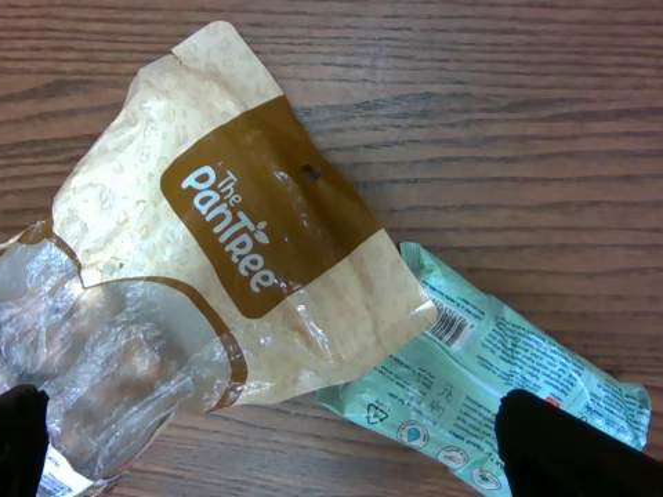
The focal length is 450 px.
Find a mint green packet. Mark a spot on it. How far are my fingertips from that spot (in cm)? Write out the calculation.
Where the fingertips would meet: pixel (282, 410), depth ~ 9.5 cm
Mint green packet: pixel (423, 399), depth ~ 18.3 cm
Ahead = object depth - fingertip depth = 18.3 - 9.5 = 8.8 cm
Right of the fingertips ~ 5.8 cm
Down from the fingertips ~ 2.8 cm
Total distance = sqrt(ahead**2 + right**2 + down**2) = sqrt(8.8**2 + 5.8**2 + 2.8**2) = 10.9 cm
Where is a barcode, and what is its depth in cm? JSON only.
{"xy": [450, 325], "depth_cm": 18.1}
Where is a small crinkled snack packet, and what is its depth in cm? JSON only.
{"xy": [206, 290], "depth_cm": 17.0}
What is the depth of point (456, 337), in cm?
18.1
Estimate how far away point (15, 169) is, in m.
0.211
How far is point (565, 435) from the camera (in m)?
0.073
